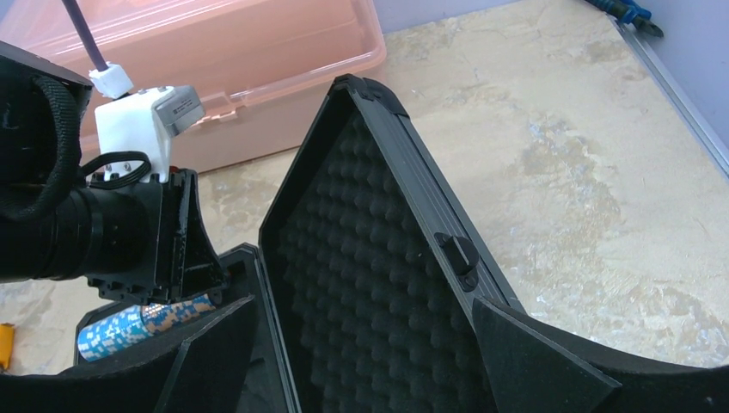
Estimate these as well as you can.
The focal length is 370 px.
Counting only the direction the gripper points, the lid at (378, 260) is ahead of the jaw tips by 8.4 centimeters.
